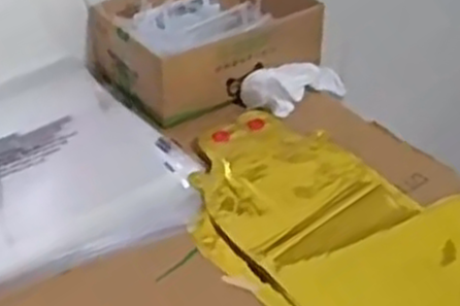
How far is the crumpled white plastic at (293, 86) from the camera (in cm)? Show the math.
Edge pixels: (240, 99), (342, 81)
Actual size ≈ 9.4 cm
Size in the image = √((342 − 240)² + (99 − 81)²) = 104 px
Focal length ≈ 820 px
Distance = focal length × actual size / size in the image = 820 × 9.4 / 104 = 74.1 cm
